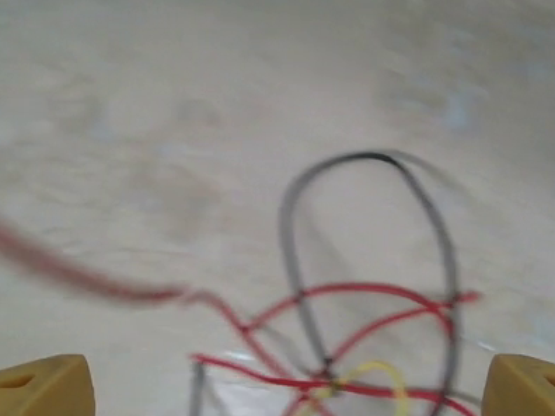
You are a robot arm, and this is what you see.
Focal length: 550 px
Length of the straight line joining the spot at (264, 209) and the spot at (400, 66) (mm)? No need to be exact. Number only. 105
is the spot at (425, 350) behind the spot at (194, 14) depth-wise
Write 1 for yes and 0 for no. 0
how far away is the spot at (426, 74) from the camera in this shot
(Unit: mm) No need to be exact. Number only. 278
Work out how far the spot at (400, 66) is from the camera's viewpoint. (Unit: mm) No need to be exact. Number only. 284
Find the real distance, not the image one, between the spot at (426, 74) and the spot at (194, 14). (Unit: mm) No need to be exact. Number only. 156
